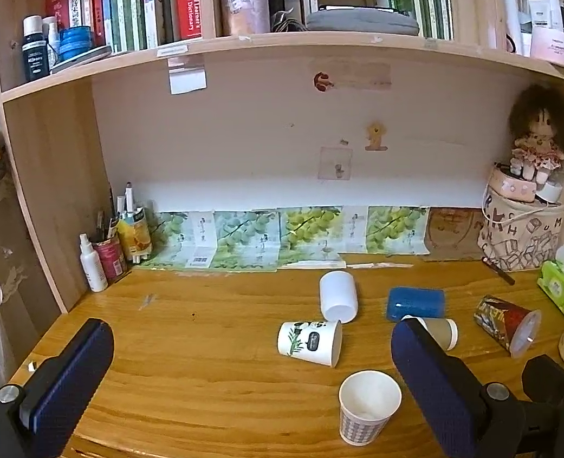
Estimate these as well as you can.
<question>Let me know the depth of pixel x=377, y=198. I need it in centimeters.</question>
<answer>73.7 cm.</answer>
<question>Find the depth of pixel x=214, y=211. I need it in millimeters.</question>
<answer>769 mm.</answer>
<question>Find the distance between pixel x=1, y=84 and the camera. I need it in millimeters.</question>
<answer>361 mm.</answer>
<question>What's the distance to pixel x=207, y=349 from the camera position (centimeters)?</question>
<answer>50.5 cm.</answer>
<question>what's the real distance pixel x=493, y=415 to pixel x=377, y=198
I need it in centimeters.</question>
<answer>70.5 cm.</answer>
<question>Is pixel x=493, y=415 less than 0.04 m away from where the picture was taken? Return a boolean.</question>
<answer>False</answer>
